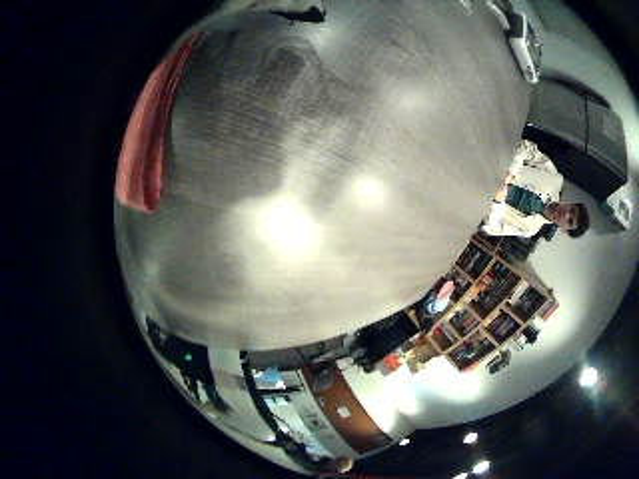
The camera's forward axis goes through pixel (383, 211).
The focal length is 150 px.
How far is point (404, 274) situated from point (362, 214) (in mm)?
167

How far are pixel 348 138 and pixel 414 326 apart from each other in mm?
2517

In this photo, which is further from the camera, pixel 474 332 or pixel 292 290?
pixel 474 332

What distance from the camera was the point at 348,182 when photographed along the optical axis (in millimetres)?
117

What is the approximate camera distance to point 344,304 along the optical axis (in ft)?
0.664

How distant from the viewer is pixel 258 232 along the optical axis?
0.094 metres

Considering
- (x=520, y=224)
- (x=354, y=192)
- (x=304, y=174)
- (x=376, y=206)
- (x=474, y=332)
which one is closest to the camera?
(x=304, y=174)

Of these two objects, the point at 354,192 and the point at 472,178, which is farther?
the point at 472,178

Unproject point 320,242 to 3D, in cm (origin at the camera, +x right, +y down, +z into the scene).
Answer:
(-5.8, 2.9, 13.0)

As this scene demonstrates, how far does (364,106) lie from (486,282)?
1926mm

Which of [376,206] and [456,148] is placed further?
[456,148]

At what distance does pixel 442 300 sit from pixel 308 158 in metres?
1.531

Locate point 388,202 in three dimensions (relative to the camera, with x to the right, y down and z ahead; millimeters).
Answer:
(5, -9, 150)

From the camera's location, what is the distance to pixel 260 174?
0.079 metres

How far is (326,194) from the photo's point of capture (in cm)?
11.2

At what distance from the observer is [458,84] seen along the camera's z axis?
12.2cm

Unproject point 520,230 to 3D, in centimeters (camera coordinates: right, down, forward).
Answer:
(84.4, 12.1, 71.5)

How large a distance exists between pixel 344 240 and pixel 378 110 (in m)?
0.119

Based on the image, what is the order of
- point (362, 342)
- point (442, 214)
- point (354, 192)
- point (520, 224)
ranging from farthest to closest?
point (362, 342) > point (520, 224) > point (442, 214) > point (354, 192)

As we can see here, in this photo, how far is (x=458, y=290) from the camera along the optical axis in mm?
1740

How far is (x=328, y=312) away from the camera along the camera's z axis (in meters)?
0.193

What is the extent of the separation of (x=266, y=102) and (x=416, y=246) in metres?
0.236

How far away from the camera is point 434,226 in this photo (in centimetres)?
22.7
